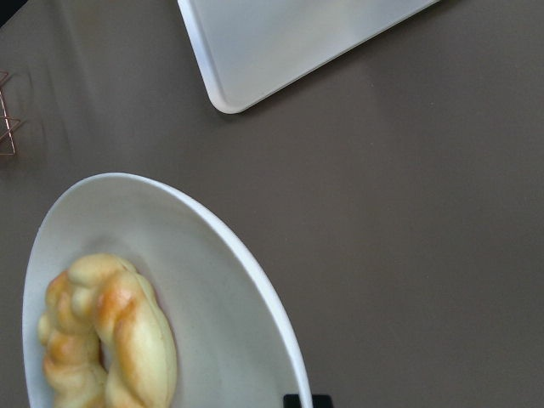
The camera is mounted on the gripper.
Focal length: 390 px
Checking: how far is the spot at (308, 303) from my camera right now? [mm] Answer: roughly 420mm
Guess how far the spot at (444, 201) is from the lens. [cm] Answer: roughly 34.9cm
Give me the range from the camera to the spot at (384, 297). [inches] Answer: roughly 15.0in
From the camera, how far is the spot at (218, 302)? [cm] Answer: roughly 18.1cm
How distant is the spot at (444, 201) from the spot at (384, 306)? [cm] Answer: roughly 11.6cm
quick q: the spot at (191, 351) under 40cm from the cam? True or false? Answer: true
